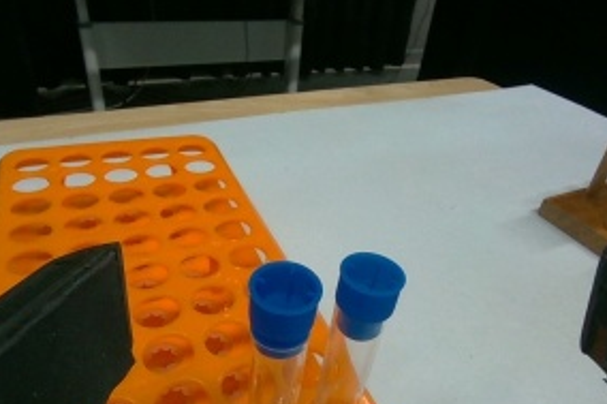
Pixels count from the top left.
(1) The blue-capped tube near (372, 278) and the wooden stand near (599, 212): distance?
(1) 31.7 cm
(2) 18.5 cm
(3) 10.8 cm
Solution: 1
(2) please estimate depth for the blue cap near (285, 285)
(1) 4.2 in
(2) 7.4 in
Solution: 1
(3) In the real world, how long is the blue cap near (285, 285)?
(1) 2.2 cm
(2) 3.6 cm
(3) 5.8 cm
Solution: 1
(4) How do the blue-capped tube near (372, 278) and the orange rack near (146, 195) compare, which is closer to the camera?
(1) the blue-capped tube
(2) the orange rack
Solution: 1
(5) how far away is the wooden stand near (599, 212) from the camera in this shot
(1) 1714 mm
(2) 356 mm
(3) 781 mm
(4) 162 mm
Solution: 2
